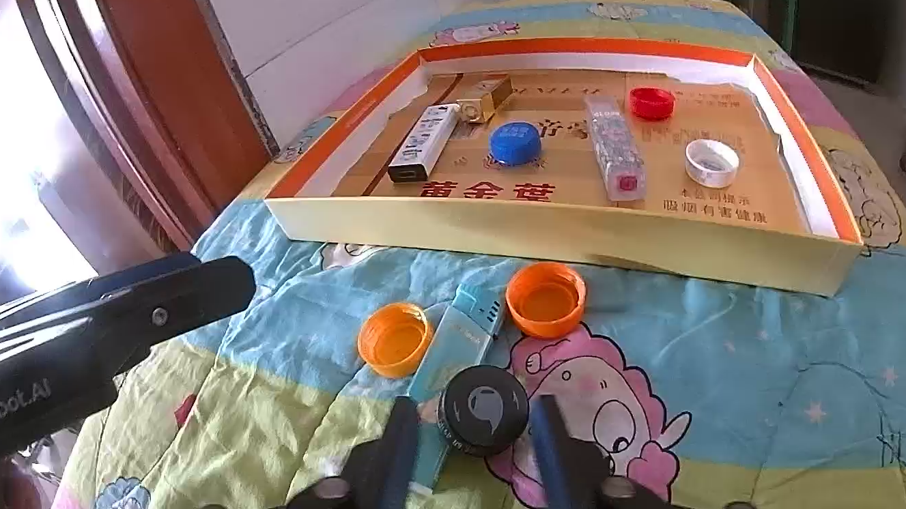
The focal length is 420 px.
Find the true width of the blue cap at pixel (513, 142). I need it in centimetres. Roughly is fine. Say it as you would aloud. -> three centimetres
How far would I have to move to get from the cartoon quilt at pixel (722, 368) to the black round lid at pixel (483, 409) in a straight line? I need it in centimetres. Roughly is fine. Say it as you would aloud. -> nine centimetres
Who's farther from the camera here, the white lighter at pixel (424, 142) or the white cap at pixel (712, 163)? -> the white lighter
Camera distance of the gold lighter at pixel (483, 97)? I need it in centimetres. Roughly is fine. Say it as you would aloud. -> twenty-six centimetres
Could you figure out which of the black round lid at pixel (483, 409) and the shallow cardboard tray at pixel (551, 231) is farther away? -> the shallow cardboard tray
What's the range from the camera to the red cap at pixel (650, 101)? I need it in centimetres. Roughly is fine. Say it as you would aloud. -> twenty-four centimetres
